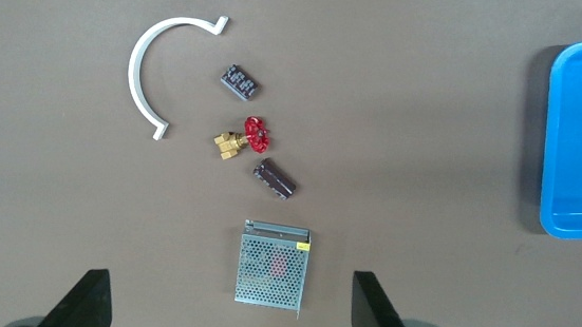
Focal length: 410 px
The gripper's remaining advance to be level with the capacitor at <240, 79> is sixteen inches.
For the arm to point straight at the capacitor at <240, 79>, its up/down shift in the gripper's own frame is four inches up.
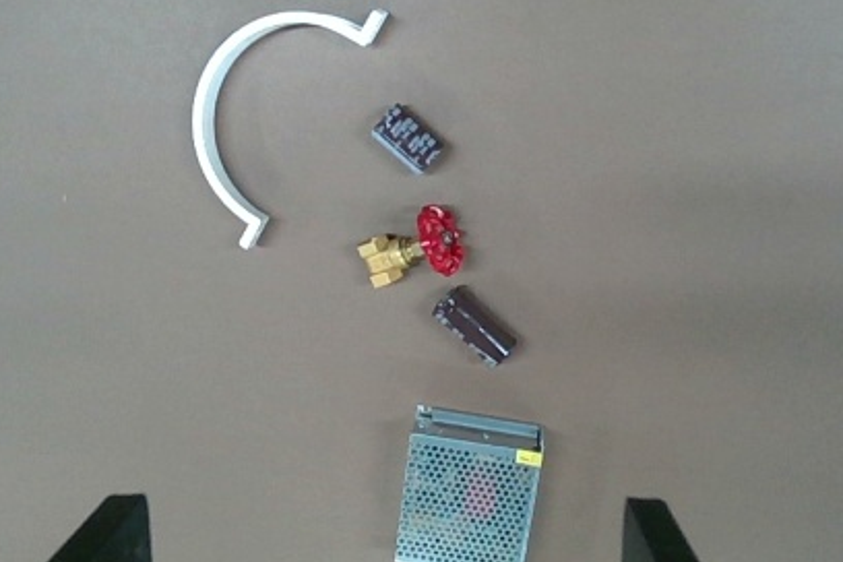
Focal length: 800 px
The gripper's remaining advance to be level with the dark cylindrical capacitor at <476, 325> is seventeen inches.
